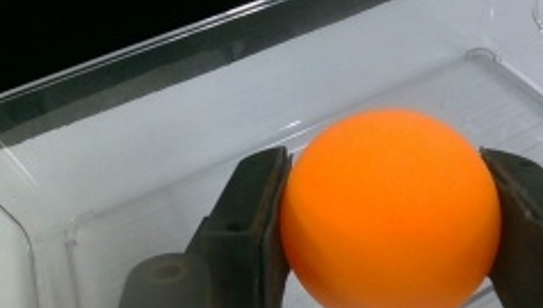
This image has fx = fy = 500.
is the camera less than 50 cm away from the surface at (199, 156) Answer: yes
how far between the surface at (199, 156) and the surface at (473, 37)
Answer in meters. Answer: 0.170 m
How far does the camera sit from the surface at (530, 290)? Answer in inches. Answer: 2.8 in
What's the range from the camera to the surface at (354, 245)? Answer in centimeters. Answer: 7.4 cm
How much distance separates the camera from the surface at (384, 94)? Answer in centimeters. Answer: 27.7 cm
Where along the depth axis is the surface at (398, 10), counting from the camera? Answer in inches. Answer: 9.7 in
